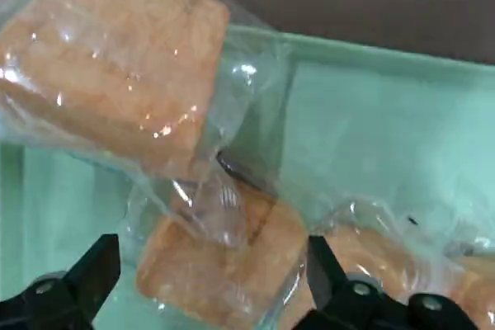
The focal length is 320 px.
**Question:** sideways and vertical correction to aim the gripper at the bread pack @ (222, 264)?
**Answer:** Right by 3 millimetres, then down by 14 millimetres.

